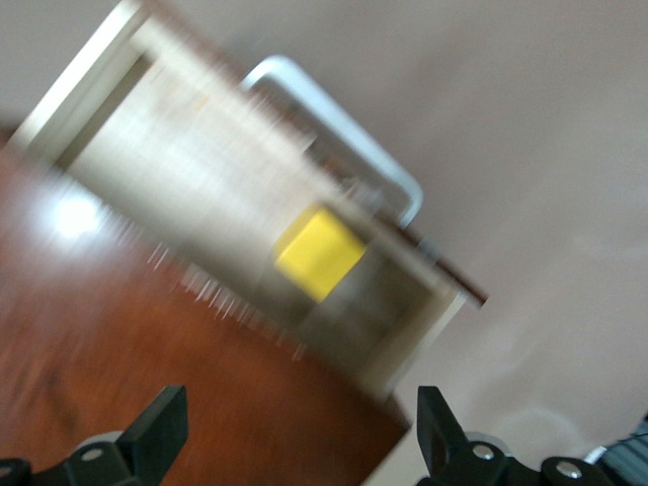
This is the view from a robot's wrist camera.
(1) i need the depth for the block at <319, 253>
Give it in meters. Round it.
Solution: About 0.31m from the camera.
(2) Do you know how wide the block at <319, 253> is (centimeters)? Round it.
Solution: Something like 6cm.
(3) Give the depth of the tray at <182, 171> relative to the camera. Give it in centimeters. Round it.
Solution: Depth: 31cm.
